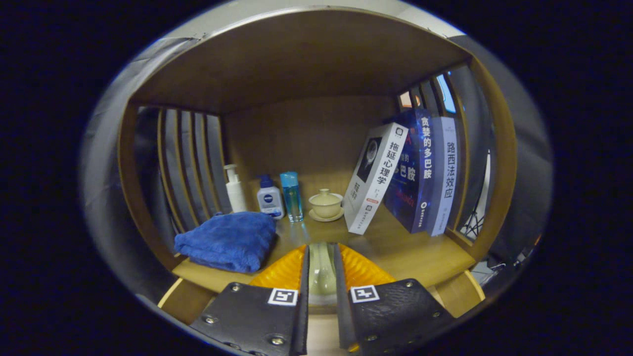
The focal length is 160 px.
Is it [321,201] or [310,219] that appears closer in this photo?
[321,201]

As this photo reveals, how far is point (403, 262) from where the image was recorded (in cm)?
20.4

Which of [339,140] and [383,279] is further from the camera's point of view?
[339,140]

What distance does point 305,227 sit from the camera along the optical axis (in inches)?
14.27

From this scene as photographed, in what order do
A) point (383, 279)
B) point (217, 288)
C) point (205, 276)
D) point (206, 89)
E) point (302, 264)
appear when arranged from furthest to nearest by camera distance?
point (206, 89)
point (205, 276)
point (217, 288)
point (302, 264)
point (383, 279)

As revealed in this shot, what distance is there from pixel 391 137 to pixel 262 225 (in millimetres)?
300

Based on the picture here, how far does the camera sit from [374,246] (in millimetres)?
262

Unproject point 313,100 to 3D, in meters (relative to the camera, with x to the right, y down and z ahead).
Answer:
(-0.022, -0.271, 0.398)

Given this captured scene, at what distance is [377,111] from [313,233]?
0.409 metres

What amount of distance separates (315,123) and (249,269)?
1.370 ft

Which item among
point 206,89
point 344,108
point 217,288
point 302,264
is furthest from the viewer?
point 344,108

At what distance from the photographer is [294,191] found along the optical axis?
1.252 ft

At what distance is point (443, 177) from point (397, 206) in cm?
15.0

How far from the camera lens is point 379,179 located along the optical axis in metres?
0.275

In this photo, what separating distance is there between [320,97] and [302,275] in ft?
1.519

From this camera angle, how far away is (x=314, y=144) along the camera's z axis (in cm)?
43.6

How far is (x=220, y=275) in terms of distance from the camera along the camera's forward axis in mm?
193

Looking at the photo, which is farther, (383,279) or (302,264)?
(302,264)

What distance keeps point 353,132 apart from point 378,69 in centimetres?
22.1

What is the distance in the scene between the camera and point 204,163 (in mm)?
336

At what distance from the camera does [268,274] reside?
87 mm

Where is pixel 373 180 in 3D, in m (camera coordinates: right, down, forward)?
(0.093, -0.008, 0.276)

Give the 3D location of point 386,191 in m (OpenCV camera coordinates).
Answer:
(0.176, 0.021, 0.408)
